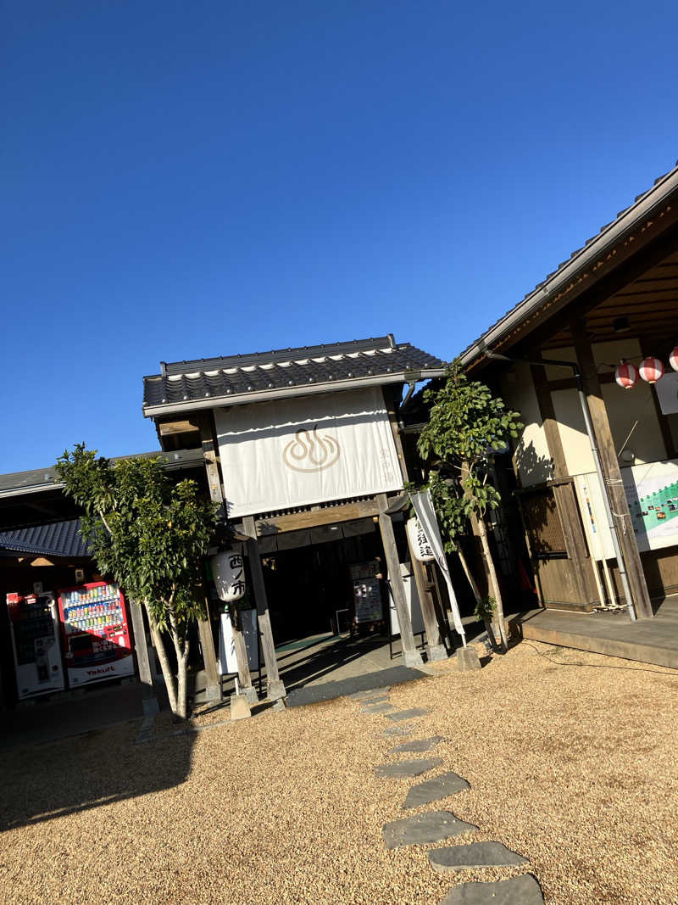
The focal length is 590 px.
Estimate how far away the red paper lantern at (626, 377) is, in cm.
738.3
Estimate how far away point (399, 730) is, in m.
5.44
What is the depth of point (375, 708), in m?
6.39
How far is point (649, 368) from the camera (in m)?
7.21
